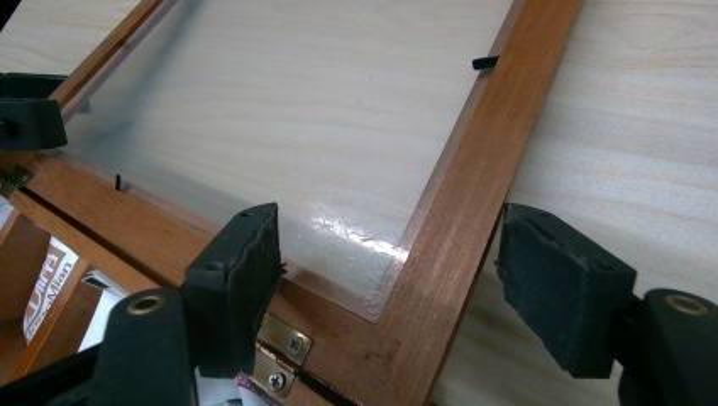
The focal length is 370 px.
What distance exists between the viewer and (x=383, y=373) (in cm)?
8.4

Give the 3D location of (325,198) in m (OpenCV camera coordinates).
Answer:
(-0.014, -0.002, 0.164)

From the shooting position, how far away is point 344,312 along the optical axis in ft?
0.309

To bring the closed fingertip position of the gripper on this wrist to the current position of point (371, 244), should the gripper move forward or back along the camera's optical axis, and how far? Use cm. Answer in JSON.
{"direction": "forward", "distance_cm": 3.6}

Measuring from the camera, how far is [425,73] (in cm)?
16.5

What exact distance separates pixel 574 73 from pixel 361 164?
0.091m

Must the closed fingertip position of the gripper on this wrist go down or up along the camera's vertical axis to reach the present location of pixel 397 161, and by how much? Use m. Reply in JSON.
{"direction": "up", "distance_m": 0.024}

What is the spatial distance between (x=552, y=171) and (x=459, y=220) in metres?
0.058

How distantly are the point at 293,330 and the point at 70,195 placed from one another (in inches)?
5.10

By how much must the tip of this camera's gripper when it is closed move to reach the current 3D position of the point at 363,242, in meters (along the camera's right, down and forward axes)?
(-0.007, 0.010, 0.038)

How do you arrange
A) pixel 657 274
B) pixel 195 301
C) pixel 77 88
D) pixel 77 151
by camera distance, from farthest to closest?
pixel 77 151
pixel 77 88
pixel 657 274
pixel 195 301

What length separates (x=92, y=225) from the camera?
0.142 meters

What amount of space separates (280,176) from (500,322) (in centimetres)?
11.5

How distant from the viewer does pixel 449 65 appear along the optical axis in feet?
0.531

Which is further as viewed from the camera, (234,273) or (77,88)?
(77,88)

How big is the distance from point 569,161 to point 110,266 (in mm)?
166

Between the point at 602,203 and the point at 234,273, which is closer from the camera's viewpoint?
the point at 234,273

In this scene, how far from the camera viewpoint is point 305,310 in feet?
0.320

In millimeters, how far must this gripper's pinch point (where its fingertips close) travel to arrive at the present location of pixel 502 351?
57

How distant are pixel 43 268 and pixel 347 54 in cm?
17.6

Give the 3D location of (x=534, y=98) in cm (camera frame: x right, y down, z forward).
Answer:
(5.2, -3.0, 10.7)

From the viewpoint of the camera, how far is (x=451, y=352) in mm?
125

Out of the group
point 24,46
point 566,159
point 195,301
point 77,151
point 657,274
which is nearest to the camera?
point 195,301

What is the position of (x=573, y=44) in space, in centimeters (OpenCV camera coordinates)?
(8.4, -6.2, 14.3)

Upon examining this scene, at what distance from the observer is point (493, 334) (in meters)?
0.122

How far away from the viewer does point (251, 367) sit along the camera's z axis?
3.09 inches
